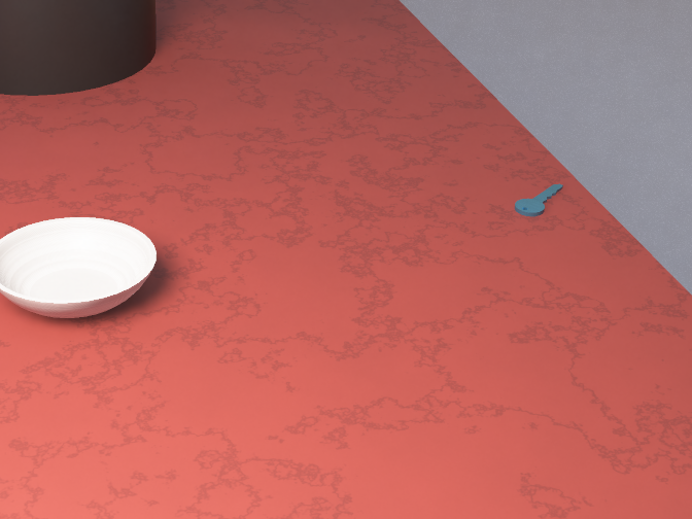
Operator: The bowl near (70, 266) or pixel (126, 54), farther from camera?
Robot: pixel (126, 54)
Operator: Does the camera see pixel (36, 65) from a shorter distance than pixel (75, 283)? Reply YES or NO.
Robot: NO
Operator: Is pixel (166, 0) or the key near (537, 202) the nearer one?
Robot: the key near (537, 202)
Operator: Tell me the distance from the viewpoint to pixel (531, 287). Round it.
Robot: 0.85 m
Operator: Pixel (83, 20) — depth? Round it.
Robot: 1.05 m
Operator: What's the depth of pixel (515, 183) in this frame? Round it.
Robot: 0.97 m
